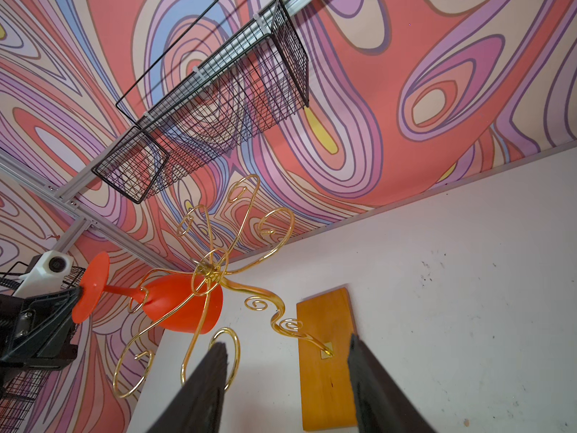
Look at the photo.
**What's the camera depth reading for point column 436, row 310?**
419 millimetres

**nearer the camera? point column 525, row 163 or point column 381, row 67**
Point column 381, row 67

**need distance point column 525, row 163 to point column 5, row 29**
1036 millimetres

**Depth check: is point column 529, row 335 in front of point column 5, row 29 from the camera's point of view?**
Yes

